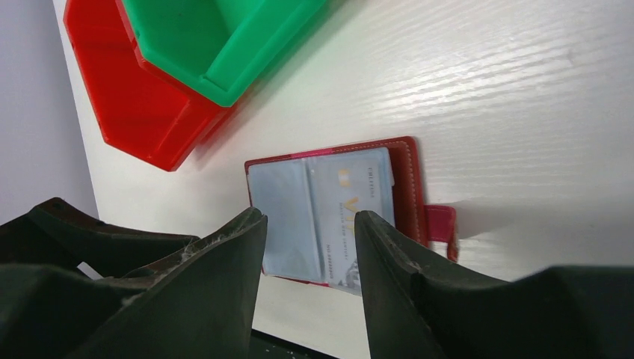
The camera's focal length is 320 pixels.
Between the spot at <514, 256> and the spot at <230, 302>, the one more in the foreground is the spot at <230, 302>.
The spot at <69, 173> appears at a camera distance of 24.2 inches.
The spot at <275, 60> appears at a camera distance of 9.8 inches.
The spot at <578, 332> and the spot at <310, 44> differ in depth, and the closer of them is the spot at <578, 332>.
